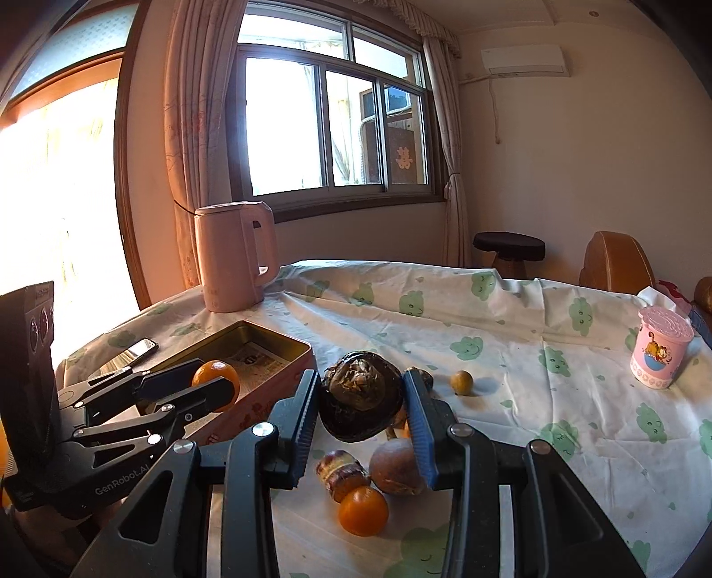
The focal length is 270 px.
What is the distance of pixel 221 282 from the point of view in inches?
19.54

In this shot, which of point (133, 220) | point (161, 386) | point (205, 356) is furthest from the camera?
point (133, 220)

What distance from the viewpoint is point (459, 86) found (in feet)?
6.11

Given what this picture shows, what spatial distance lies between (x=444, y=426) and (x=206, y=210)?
0.53 meters

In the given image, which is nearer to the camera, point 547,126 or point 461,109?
point 547,126

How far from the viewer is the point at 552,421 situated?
201mm

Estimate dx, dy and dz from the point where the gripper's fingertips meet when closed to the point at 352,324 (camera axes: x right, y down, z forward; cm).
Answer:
(-1.2, -0.8, 29.6)

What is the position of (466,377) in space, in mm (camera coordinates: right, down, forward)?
(112, 75, 264)

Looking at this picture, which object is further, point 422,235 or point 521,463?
point 422,235

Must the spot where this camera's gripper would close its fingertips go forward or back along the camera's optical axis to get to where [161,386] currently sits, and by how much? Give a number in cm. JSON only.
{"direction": "forward", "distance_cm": 1.9}

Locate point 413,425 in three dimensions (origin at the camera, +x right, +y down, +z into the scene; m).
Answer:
(0.020, 0.045, 0.095)

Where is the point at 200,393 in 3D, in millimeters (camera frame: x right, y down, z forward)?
(-93, 51, 134)

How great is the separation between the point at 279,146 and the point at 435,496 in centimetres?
158.5

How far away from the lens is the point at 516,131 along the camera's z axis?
5.700 feet

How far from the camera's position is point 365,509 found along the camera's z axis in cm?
13.9

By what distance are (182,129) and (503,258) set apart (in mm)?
2128

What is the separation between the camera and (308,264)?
57.9 centimetres

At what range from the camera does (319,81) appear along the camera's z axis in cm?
122.6

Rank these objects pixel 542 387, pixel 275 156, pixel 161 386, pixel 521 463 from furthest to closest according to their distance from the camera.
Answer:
pixel 275 156 > pixel 542 387 > pixel 161 386 > pixel 521 463

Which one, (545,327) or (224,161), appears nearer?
(545,327)

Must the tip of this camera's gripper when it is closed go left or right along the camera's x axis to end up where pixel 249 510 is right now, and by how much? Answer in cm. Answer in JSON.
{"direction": "left", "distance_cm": 2.6}

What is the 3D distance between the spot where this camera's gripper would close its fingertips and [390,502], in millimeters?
117

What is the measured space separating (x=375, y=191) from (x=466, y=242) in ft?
3.24

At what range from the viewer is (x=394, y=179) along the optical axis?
6.255ft

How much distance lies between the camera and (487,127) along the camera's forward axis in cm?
190.7

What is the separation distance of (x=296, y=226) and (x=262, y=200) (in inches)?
9.16

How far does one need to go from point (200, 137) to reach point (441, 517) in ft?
4.17
